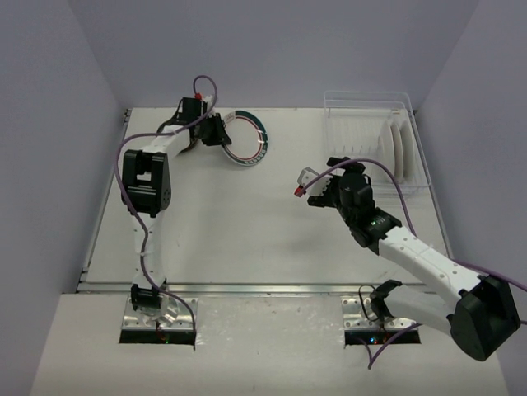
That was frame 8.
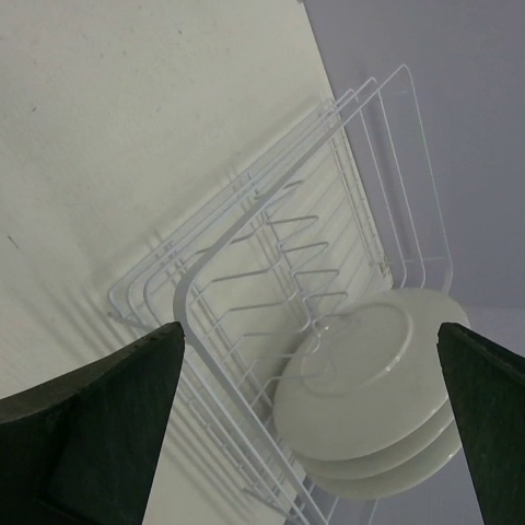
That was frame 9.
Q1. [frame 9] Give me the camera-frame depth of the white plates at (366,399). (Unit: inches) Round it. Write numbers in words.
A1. thirteen inches

